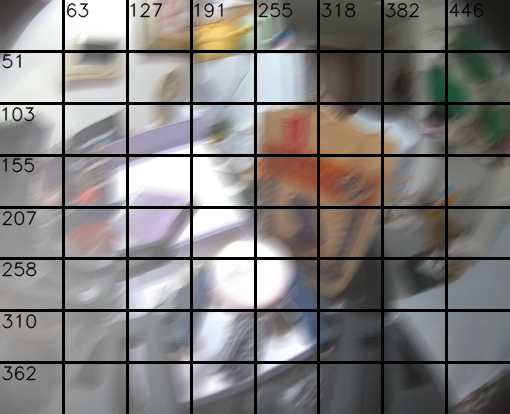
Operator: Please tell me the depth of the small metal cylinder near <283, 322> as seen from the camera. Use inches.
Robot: 8.2 in
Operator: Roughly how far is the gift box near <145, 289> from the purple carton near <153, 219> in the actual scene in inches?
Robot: 8.5 in
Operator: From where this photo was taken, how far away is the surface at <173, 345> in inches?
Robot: 2.4 in
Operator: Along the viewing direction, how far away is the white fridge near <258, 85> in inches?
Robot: 30.6 in
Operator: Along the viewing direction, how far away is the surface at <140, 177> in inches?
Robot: 13.0 in
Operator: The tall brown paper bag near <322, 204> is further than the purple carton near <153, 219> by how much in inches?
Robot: 3.0 in
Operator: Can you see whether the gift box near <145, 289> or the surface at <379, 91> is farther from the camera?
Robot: The surface at <379, 91>
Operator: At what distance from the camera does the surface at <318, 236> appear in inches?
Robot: 9.2 in
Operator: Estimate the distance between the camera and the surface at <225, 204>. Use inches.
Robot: 13.1 in
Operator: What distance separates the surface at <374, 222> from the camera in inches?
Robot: 7.0 in
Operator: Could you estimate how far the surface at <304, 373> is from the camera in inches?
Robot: 6.9 in
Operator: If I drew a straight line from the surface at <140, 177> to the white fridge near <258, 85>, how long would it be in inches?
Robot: 29.4 in
